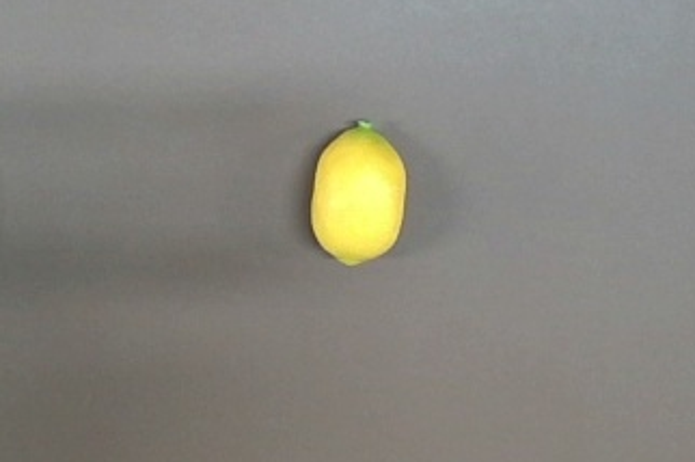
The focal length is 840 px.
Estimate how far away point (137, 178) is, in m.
0.581
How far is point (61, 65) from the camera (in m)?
0.562
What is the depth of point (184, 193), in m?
0.584
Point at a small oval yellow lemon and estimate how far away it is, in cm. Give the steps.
Location: (359, 180)
Opposite edges: (358, 121), (358, 262)
Size in the image = 262 - 121 = 141 px
Actual size: about 9.1 cm
Depth = focal length * actual size / size in the image = 840 * 9.1 / 141 = 54.2 cm
